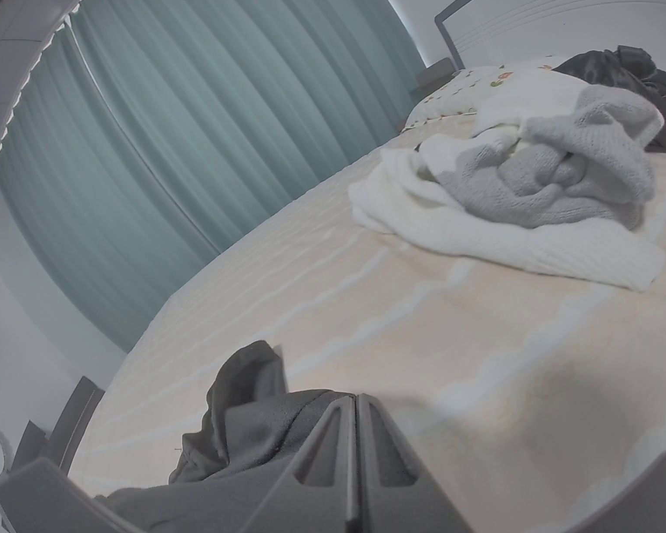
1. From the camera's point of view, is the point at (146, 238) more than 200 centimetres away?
no
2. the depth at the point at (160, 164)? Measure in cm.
113.7
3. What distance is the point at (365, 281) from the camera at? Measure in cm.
20.9
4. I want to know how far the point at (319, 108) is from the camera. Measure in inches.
44.7
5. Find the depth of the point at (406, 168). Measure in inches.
7.4
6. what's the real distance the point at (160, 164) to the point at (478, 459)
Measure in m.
1.707
